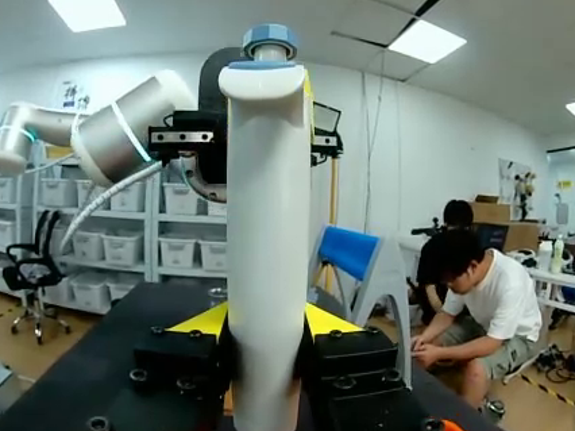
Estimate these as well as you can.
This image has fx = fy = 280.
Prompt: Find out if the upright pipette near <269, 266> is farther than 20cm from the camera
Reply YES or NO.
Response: NO

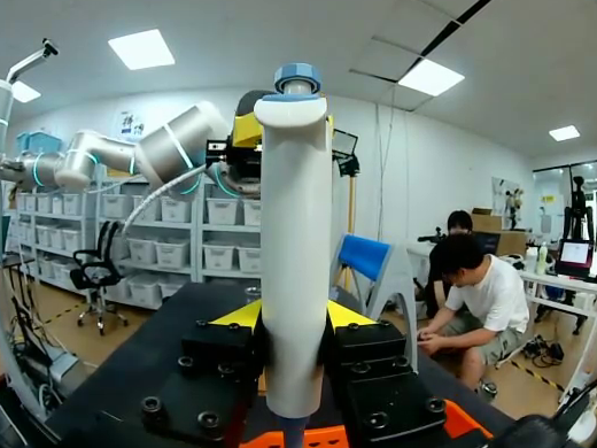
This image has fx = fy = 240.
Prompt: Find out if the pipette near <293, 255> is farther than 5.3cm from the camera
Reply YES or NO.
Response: YES

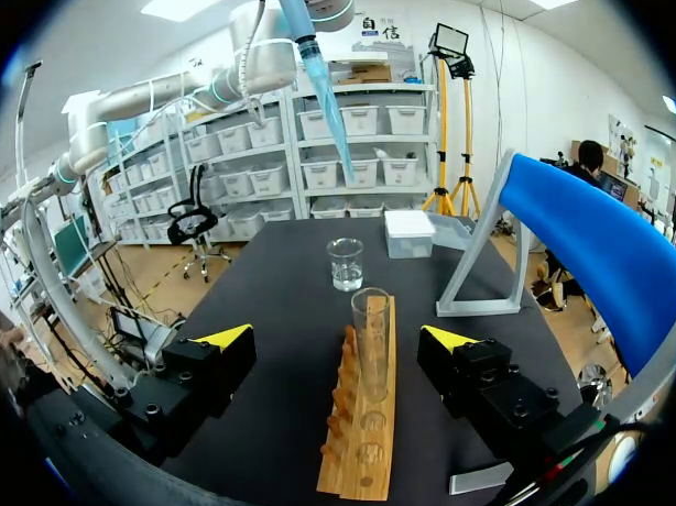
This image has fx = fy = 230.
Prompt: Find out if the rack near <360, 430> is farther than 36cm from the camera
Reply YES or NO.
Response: NO

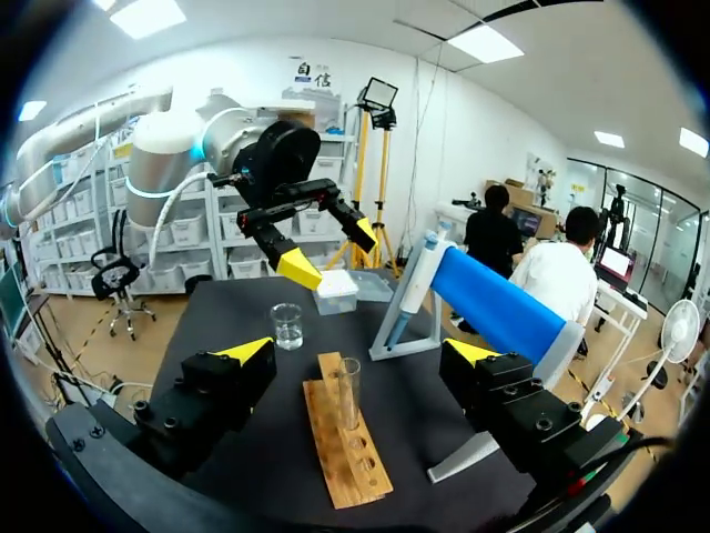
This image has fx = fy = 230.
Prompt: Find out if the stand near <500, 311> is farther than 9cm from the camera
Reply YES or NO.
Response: YES

